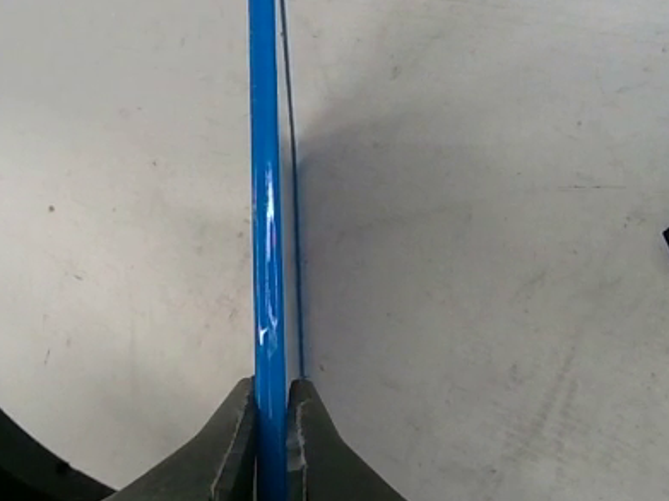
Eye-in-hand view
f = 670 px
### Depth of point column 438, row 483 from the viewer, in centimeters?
28.1

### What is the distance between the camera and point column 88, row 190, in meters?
0.463

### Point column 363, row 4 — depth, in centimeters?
37.1

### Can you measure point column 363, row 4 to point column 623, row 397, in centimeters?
23.9

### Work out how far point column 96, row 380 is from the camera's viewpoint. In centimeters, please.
41.3

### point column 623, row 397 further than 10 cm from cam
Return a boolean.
True

